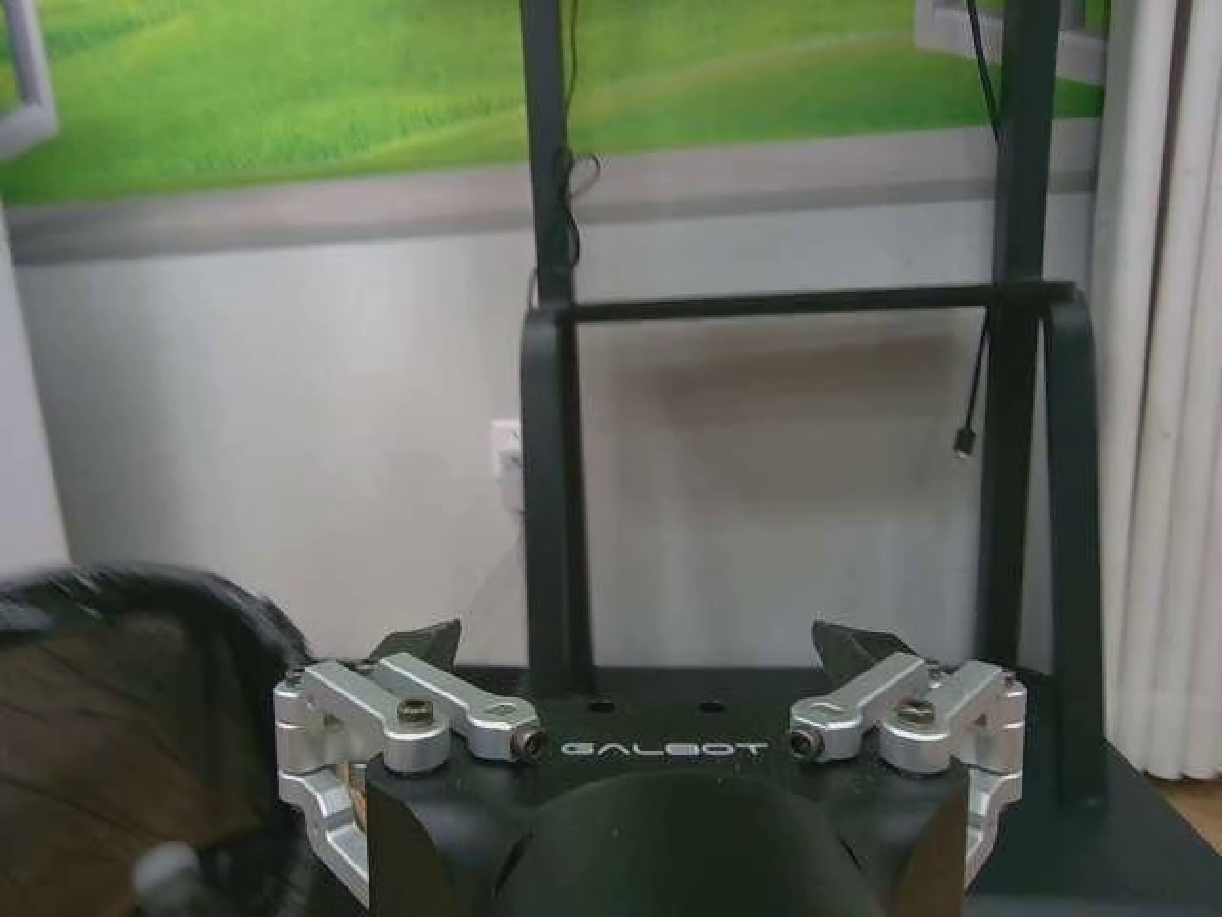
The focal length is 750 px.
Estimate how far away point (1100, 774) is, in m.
0.71
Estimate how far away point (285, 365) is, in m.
1.09
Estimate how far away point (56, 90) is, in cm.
104.9
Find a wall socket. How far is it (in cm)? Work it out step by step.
Pixel: (506, 430)
Endpoints: (504, 419), (510, 510)
Apparent size = sqrt((510 - 504)^2 + (510 - 419)^2) = 91 px
Real size ≈ 12.9 cm
Distance = focal length * real size / apparent size = 750 * 12.9 / 91 = 106.3 cm
